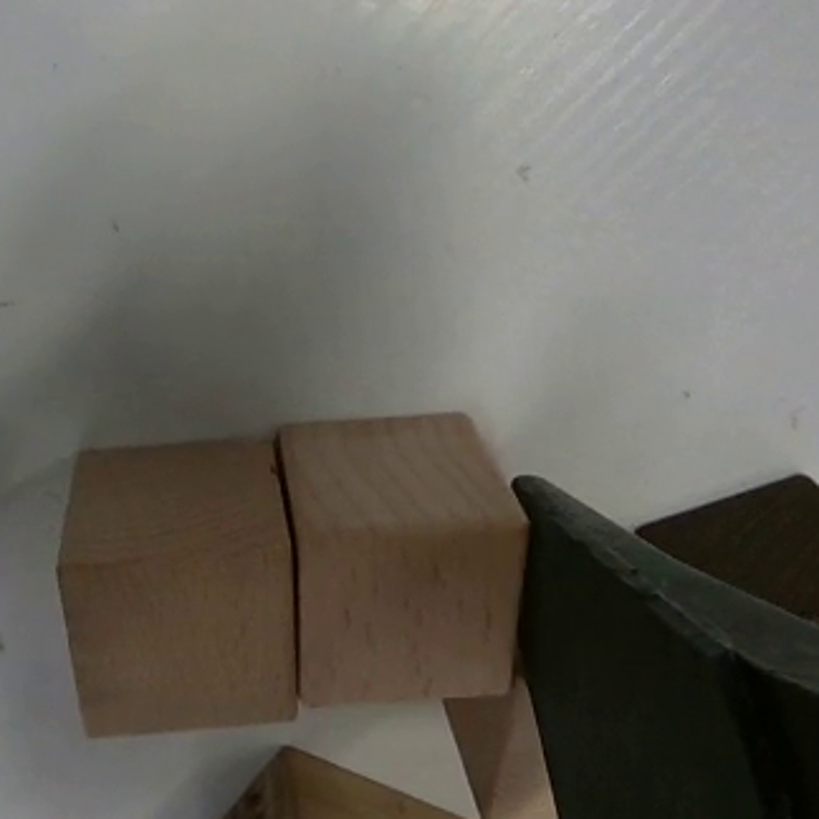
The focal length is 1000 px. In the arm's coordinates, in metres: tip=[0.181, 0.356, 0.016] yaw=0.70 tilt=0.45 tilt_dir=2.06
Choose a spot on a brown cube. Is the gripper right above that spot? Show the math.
Brown cube: at (175, 547)
Going straight down, the gripper lands at: (235, 494)
Error right in the image: about -0.008 m
Error up in the image: about 0.006 m (measured parallel to the ground, though from here the point appears below the landing spot)
Image right, in the arm's axes = (cos(yaw), sin(yaw)) = (cos(0.70), sin(0.70)) = (0.765, 0.644)
Image up, in the arm's axes = (-sin(yaw), cos(yaw)) = (-0.644, 0.765)
Move = error right * image right + error up * image up = -0.008 * (0.765, 0.644) + 0.006 * (-0.644, 0.765) = (-0.010, -0.001) m
Target = tip + move = (0.181, 0.356) + (-0.010, -0.001) = (0.171, 0.355) m
Length of the move = sqrt((-0.010)^2 + (-0.001)^2) = 0.010 m
Lined up (within 0.02 m)? 0.010 < 0.02, so yes
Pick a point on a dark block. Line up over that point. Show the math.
Dark block: at (782, 539)
Going straight down, the gripper lands at: (235, 494)
Error right in the image: about 0.085 m
Error up in the image: about -0.009 m
Image right, in the arm's axes = (cos(yaw), sin(yaw)) = (cos(0.70), sin(0.70)) = (0.765, 0.644)
Image up, in the arm's axes = (-sin(yaw), cos(yaw)) = (-0.644, 0.765)
Move = error right * image right + error up * image up = 0.085 * (0.765, 0.644) + (-0.009) * (-0.644, 0.765) = (0.071, 0.048) m
Target = tip + move = (0.181, 0.356) + (0.071, 0.048) = (0.252, 0.404) m
Length of the move = sqrt(0.071^2 + 0.048^2) = 0.086 m
Lined up already (within 0.02 m)? 0.086 >= 0.02, so no
